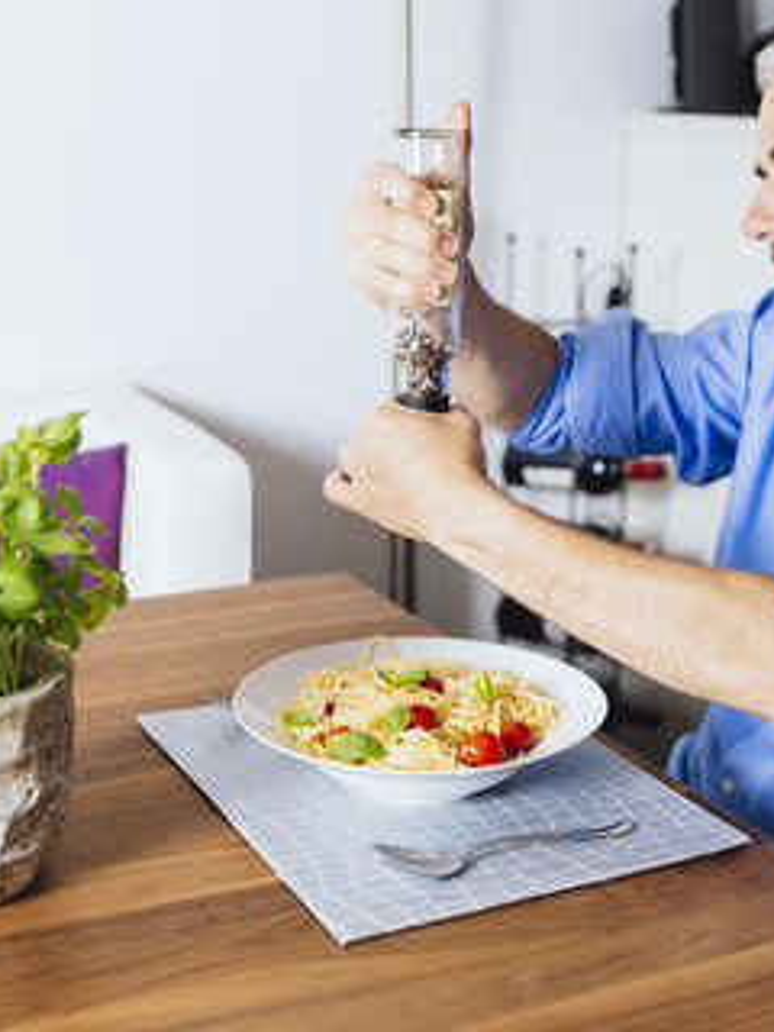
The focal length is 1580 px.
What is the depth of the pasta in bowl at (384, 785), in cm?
122.5
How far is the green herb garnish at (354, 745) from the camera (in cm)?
113.4
